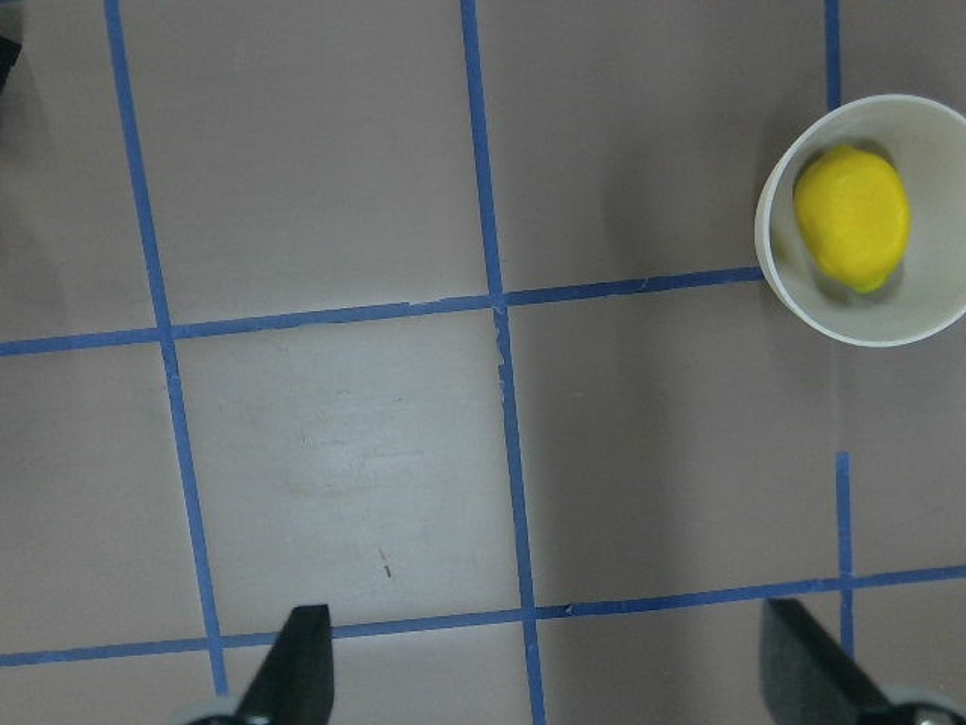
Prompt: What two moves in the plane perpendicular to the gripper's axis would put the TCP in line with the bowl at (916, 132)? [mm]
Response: 254 mm to the right and 171 mm up

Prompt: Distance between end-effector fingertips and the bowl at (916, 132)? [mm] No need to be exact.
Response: About 429 mm

